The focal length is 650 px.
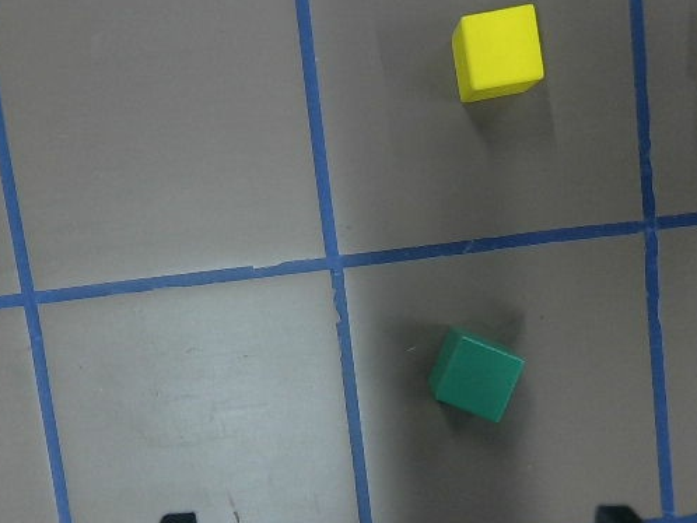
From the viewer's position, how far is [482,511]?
50.7cm

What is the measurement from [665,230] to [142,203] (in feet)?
1.30

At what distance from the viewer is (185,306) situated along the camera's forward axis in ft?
1.63

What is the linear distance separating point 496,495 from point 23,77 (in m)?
0.48

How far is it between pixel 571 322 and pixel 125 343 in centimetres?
34.4

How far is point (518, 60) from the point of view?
0.44 metres

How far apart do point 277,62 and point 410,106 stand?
0.340 feet

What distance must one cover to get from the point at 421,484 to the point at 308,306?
16.7cm

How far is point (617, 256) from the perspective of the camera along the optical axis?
19.45 inches

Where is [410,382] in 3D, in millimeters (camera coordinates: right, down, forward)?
(48, 94, 500)

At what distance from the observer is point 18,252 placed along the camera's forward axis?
0.49 meters

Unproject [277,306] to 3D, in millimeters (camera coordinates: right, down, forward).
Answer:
(-54, 35, 497)

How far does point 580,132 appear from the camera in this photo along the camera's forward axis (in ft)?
1.60

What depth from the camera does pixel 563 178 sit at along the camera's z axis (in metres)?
0.49

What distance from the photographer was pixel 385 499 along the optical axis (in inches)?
19.93

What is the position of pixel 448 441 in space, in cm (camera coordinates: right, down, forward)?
(7.8, 14.1, 50.3)

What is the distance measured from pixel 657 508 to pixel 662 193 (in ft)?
0.81

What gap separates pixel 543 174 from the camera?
1.609 ft
